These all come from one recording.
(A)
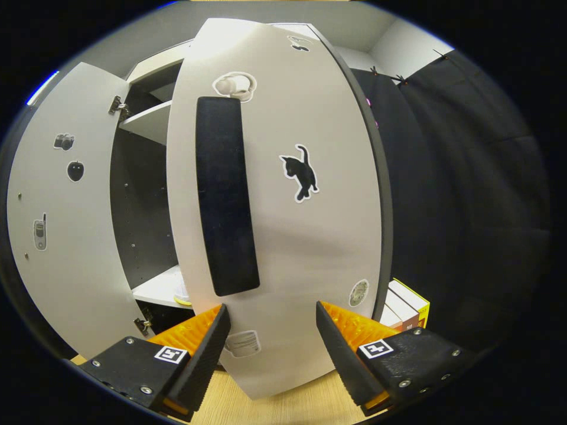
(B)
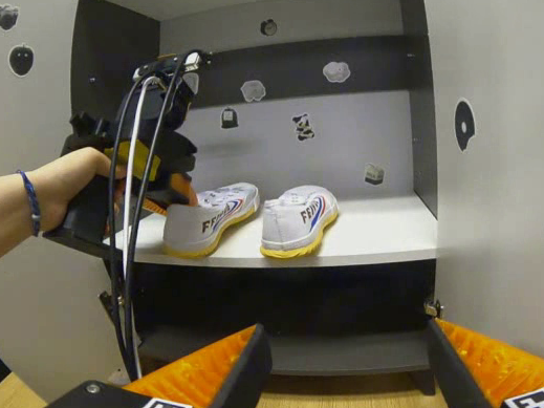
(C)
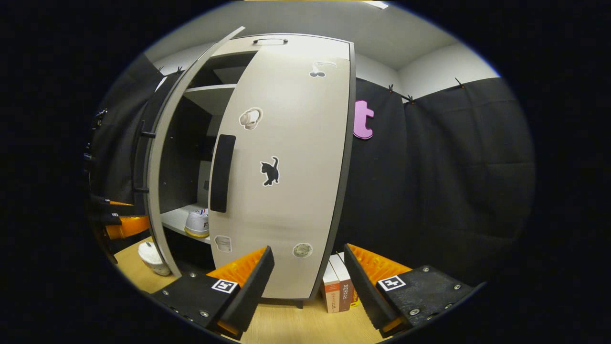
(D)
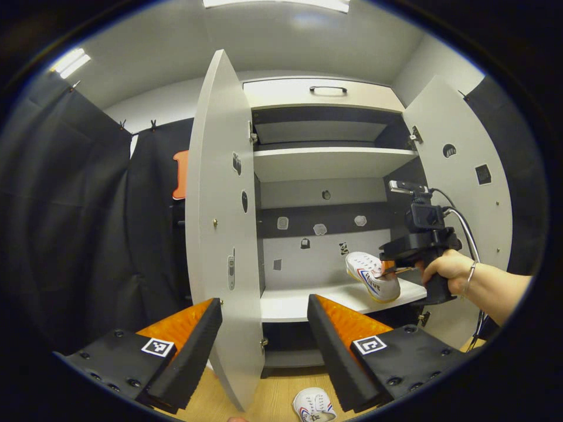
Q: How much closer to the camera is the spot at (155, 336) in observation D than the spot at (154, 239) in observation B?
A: 42.5 cm.
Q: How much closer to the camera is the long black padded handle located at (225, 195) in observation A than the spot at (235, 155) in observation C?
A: 12.0 cm.
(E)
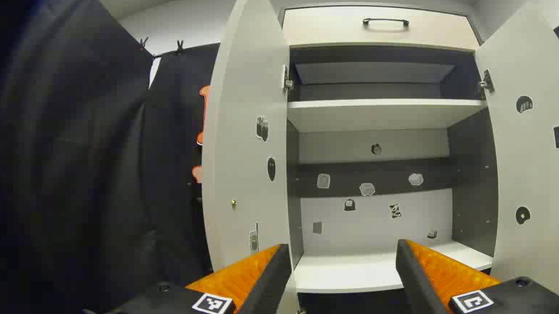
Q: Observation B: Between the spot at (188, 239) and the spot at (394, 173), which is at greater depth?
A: The spot at (394, 173).
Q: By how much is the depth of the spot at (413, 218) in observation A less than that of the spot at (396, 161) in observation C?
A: 13.2 cm.
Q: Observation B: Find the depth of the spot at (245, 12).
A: About 55.8 cm.
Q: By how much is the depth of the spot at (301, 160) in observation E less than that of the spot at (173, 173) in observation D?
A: 14.6 cm.
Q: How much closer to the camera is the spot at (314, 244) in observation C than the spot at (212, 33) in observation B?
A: 30.5 cm.
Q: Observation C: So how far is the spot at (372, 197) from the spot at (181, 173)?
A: About 92.4 cm.
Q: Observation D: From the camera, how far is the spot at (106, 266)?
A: About 53.0 cm.
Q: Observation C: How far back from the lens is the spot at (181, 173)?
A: About 41.3 cm.
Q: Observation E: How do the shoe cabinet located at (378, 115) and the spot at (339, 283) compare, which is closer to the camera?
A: The spot at (339, 283).
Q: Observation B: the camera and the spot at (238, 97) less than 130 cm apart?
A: Yes.
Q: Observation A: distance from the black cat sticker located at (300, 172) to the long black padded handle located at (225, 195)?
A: About 7.1 cm.
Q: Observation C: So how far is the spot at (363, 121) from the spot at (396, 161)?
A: About 34.5 cm.
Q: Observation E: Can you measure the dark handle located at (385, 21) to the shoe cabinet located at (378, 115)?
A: About 30.0 cm.
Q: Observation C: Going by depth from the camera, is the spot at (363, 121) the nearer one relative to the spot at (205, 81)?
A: No.
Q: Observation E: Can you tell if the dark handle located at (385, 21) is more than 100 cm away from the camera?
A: No.
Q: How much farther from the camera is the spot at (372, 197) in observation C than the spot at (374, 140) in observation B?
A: 20.8 cm.
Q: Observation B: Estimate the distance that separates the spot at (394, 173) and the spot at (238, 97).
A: About 34.7 cm.
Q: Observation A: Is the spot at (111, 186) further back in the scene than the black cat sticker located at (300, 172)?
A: Yes.
